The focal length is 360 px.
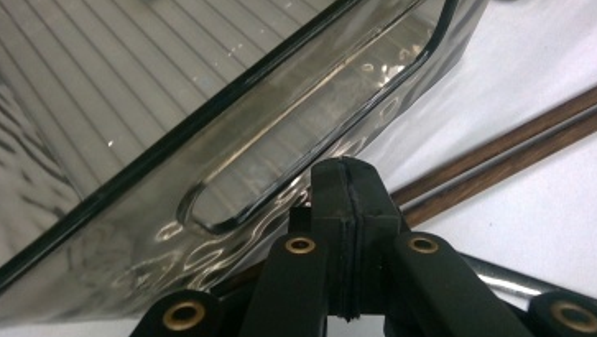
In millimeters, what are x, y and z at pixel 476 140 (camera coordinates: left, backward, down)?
(-65, -129, -10)

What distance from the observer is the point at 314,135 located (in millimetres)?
135

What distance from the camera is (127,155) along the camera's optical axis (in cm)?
14.1

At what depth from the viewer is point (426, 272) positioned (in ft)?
0.201

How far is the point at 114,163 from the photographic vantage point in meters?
0.141

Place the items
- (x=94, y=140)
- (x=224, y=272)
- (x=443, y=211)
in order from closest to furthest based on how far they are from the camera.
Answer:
(x=224, y=272)
(x=443, y=211)
(x=94, y=140)

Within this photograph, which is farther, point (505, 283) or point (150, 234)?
point (505, 283)

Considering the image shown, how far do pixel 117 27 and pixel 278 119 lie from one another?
138 mm

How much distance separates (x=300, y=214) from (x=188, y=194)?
29 mm

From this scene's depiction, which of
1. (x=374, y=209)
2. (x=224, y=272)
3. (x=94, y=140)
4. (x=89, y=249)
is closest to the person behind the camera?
(x=89, y=249)

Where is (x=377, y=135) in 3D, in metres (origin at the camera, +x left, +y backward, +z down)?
(-0.029, -0.131, -0.012)

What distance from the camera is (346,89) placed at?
0.139m

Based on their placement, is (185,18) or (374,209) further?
(185,18)

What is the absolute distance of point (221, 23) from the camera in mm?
160

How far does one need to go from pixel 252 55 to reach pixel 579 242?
0.453 feet

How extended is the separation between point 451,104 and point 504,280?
0.214 feet

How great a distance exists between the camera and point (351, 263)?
0.249 feet

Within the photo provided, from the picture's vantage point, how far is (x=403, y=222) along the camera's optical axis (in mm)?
81

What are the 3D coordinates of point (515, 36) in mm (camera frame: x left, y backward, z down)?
(-89, -143, -54)

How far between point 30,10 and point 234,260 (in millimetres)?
171

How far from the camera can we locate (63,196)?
0.452 ft

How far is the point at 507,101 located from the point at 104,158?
0.158 m

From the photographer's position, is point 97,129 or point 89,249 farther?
point 97,129
